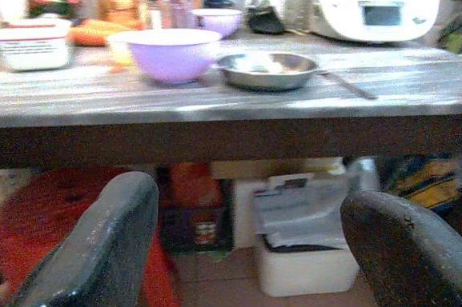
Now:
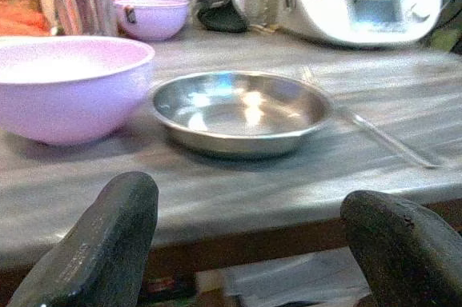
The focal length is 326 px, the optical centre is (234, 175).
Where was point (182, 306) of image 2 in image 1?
[221, 256]
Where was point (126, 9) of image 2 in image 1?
[198, 17]
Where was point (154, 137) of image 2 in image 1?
[217, 82]
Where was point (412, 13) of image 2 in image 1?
[412, 19]
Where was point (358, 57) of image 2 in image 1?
[364, 50]
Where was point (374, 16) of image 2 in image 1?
[381, 21]
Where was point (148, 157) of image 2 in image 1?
[214, 88]
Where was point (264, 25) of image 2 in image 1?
[299, 30]
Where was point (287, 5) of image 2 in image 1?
[315, 14]
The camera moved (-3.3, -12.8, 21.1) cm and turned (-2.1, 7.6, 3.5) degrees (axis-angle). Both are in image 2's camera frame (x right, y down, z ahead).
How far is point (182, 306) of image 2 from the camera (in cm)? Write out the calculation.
Same point in image 1: (221, 256)
Lens distortion: small
Without the rotation = (221, 256) rotated by (2.1, -7.6, -3.5) degrees = (182, 246)
Parallax in y = 246 - 306 = -60 px
Pixels from centre = 246 - 175 = 71 px
Depth = (focal length * move down - pixels from centre * move ahead) / parallax = (326 * (-12.8) - 71 * 21.1) / (-60) = (-4172.8 - 1498.1) / (-60) = -5670.9 / (-60) = 94.5 cm
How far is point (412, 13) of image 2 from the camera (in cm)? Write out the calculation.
Same point in image 1: (412, 19)
Lens distortion: small
Without the rotation = (412, 19) rotated by (2.1, -7.6, -3.5) degrees = (352, 5)
Parallax in x = 352 - 412 = -60 px
Pixels from centre = 352 - 234 = 118 px
Depth = (focal length * move right - pixels from centre * move ahead) / parallax = (326 * (-3.3) - 118 * 21.1) / (-60) = (-1075.8 - 2489.8) / (-60) = -3565.6 / (-60) = 59.4 cm
